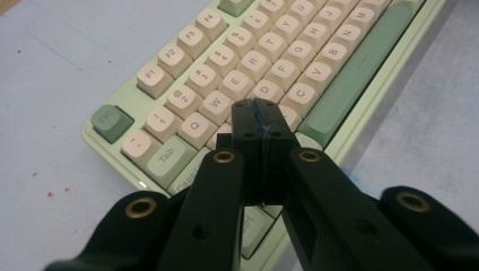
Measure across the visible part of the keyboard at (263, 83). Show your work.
True span: about 20.1 cm
Endpoints: (89, 118), (407, 56)
Span in the image = sqrt((407 - 89)^2 + (118 - 56)^2) = 324 px
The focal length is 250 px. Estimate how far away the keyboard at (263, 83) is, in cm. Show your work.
Distance = focal length * true span / span in the image = 250 * 20.1 / 324 = 15.5 cm
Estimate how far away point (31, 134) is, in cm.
19.5
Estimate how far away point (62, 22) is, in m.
0.25
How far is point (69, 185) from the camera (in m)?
0.17
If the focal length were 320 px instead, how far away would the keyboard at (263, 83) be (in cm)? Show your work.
Distance = focal length * true span / span in the image = 320 * 20.1 / 324 = 19.9 cm
